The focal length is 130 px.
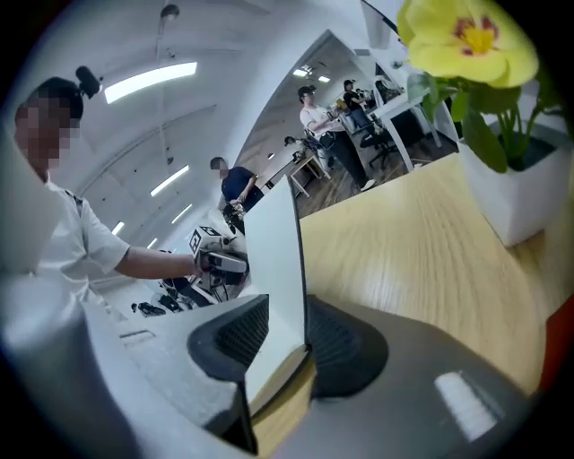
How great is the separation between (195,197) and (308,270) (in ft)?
23.593

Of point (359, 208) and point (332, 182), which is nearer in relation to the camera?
point (359, 208)

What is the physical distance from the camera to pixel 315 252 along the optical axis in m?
0.240

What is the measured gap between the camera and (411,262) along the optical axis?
0.328 feet

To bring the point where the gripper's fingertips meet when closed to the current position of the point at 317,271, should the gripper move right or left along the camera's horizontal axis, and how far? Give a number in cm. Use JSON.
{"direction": "right", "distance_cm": 5.4}

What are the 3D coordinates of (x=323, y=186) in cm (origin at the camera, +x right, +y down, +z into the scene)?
(93.6, -110.7, 327.1)

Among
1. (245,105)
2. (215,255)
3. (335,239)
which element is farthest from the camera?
(245,105)

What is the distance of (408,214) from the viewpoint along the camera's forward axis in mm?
136

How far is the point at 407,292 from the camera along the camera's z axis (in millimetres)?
85

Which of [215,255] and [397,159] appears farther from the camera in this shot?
[397,159]

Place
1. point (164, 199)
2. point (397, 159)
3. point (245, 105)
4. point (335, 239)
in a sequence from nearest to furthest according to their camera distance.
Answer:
point (335, 239) → point (397, 159) → point (245, 105) → point (164, 199)

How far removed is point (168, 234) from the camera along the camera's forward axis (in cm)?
509.8

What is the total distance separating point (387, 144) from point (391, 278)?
2557 millimetres

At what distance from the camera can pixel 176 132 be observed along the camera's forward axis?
8.043 feet

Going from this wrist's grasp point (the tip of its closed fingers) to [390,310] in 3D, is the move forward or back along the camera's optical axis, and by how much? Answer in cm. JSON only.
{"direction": "back", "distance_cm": 2.0}

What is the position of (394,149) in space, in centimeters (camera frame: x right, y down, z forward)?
(166.0, -124.2, 158.4)

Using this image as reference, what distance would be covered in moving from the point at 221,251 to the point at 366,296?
312 millimetres

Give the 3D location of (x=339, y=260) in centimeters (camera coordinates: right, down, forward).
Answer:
(7.5, 4.3, 18.1)

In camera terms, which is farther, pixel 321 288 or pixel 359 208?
pixel 359 208

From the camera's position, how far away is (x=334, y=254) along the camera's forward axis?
19.8 cm

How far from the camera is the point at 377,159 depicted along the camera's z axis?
1933mm

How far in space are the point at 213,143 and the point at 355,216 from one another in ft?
16.710

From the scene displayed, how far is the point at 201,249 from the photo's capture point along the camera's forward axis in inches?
11.39

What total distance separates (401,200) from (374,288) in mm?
136

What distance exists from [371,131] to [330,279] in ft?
7.814

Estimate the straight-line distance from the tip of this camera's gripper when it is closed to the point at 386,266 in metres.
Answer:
0.112

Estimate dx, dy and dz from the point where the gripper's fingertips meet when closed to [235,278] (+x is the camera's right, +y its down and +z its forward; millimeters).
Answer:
(-124, 73, 224)
